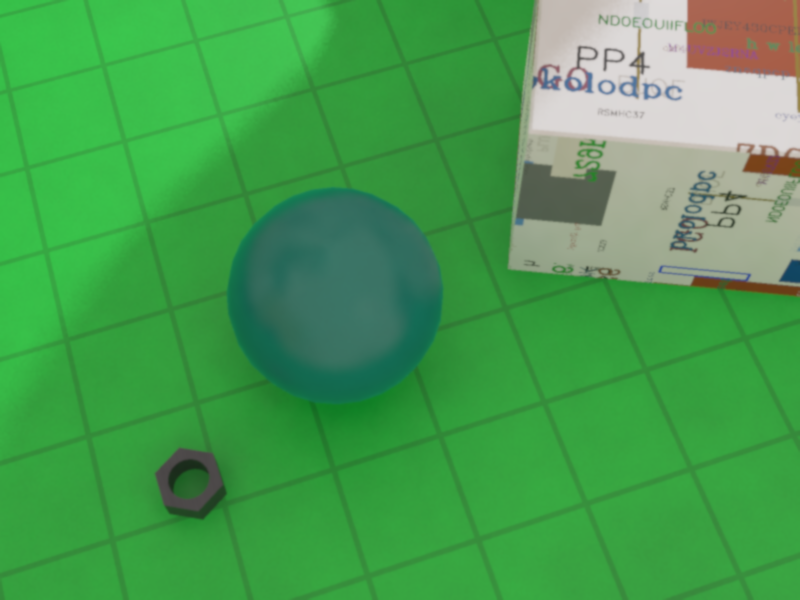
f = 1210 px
dist the ball at pixel x=335, y=295 to the nut at pixel x=182, y=465 ... 0.070 meters.
depth of the nut at pixel x=182, y=465 ... 0.323 meters.
the ball at pixel x=335, y=295 observed depth ... 0.291 meters.
dist the surface at x=644, y=63 to the surface at x=644, y=133 ... 0.021 meters.
